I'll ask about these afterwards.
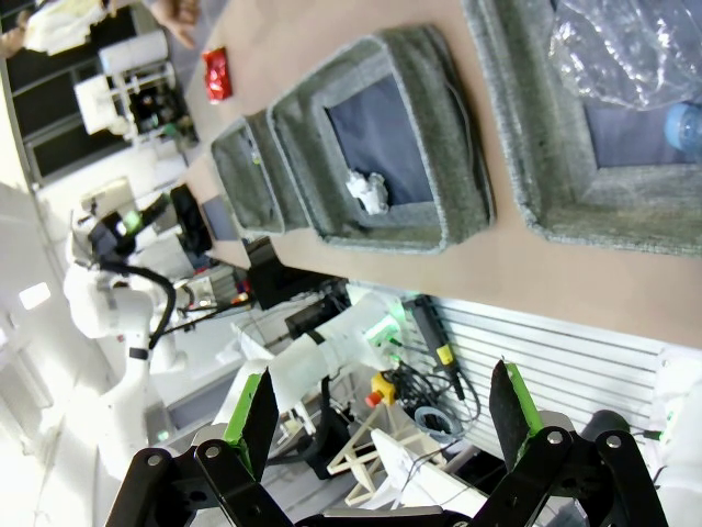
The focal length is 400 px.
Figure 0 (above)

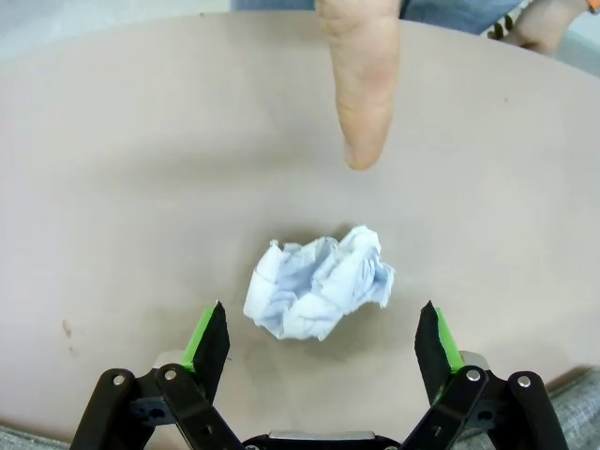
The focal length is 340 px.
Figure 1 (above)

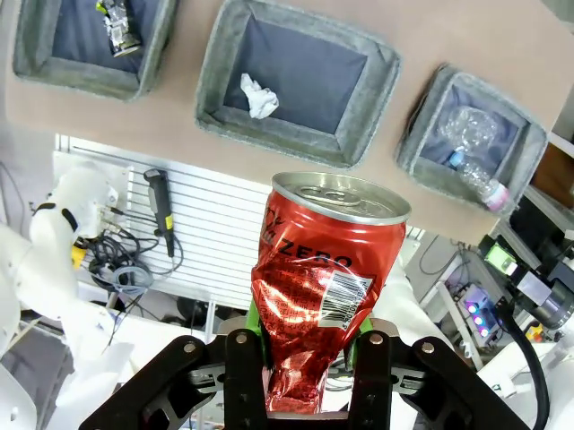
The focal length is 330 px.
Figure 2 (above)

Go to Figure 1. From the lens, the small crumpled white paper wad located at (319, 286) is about 6.0 inches away.
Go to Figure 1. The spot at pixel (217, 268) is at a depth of 6.7 inches.
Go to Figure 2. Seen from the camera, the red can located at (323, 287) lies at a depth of 4.2 inches.
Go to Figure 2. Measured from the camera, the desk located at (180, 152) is 22.2 inches away.
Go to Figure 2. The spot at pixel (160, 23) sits 15.5 inches from the camera.
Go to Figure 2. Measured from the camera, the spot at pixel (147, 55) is 16.3 inches away.
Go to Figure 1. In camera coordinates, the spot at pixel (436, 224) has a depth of 8.0 inches.
